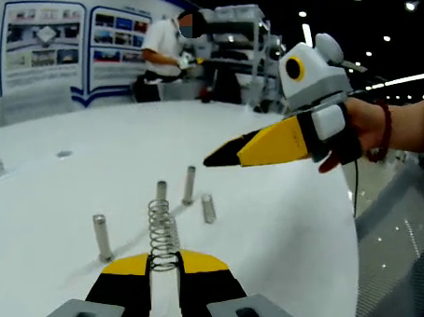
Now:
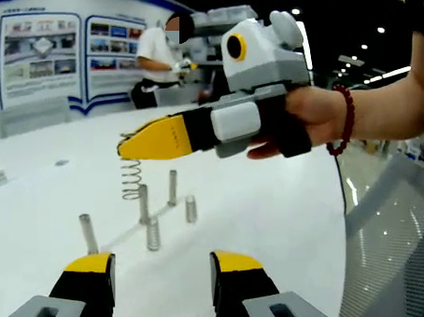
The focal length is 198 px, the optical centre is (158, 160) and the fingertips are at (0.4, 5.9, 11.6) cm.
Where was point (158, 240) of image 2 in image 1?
[177, 240]
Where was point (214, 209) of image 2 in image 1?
[232, 209]
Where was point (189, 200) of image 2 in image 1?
[205, 200]
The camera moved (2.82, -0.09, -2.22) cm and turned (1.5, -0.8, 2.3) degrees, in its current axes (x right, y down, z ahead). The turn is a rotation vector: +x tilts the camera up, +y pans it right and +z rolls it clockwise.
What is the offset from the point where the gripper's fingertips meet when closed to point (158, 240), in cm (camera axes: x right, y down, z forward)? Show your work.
Match in image 1: (177, 240)
Lens distortion: too large to triangulate
Depth ≈ 23.6 cm
Right of the camera ≈ 0.0 cm
Down from the camera ≈ 10.1 cm
From the fingertips = (right, down, depth) − fingertips = (0.0, 10.1, 23.6) − (0.4, 5.9, 11.6) = (-0.4, 4.2, 12.0) cm
If I closed now, would that point be between the fingertips? no
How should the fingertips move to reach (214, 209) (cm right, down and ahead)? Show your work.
Match in image 1: (232, 209)
Lens distortion: too large to triangulate
Depth ≈ 29.6 cm
Right of the camera ≈ 8.8 cm
Down from the camera ≈ 7.7 cm
From the fingertips = (right, down, depth) − fingertips = (8.8, 7.7, 29.6) − (0.4, 5.9, 11.6) = (8.4, 1.8, 18.0) cm
If I closed now, would that point be between the fingertips? no
